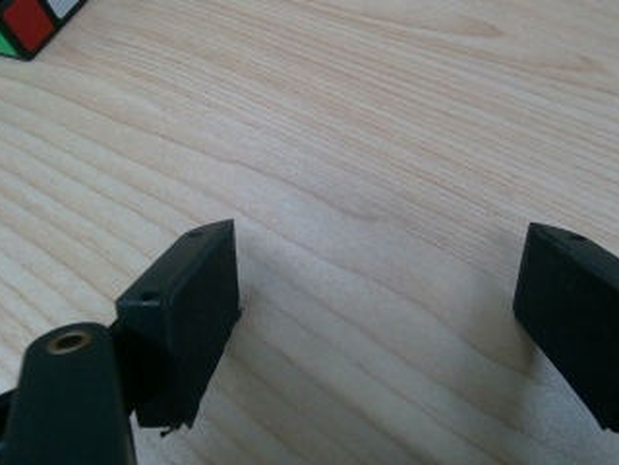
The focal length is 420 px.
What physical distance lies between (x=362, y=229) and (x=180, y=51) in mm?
97

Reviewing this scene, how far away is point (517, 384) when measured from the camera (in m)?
0.093

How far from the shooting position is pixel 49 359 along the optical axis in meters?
0.053

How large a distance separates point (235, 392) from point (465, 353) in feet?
0.178

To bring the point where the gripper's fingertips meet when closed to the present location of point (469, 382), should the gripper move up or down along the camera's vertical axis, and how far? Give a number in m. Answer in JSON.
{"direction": "down", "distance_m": 0.028}

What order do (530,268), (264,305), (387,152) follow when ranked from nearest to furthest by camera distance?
1. (530,268)
2. (264,305)
3. (387,152)

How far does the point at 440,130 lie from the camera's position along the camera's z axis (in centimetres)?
13.0

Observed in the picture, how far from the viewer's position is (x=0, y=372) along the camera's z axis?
102mm

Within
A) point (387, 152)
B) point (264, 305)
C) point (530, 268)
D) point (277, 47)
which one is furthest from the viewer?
point (277, 47)

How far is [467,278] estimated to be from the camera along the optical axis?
0.106m

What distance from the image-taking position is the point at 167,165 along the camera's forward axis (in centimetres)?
12.9

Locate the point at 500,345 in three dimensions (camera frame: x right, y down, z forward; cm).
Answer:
(4.6, 2.7, 9.7)

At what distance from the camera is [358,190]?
0.121 meters

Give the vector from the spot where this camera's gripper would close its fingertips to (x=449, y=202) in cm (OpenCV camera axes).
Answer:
(2.4, -1.5, 0.6)

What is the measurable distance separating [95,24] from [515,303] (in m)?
0.175

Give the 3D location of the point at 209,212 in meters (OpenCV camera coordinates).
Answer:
(-0.028, -0.006, 0.120)

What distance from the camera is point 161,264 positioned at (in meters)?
0.069

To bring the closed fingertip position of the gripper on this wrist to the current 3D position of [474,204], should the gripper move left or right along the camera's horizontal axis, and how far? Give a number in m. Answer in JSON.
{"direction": "right", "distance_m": 0.031}

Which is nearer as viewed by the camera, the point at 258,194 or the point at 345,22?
the point at 258,194

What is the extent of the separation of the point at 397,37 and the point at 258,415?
133 mm

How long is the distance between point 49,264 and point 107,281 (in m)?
0.017

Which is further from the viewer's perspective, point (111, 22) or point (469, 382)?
point (111, 22)

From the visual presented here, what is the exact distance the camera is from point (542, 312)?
0.080 metres

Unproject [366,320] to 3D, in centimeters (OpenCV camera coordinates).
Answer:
(1.4, 2.2, 10.3)

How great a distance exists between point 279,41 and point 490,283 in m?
0.112

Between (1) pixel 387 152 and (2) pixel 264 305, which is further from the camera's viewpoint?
(1) pixel 387 152

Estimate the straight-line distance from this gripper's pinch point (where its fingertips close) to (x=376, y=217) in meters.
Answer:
0.012
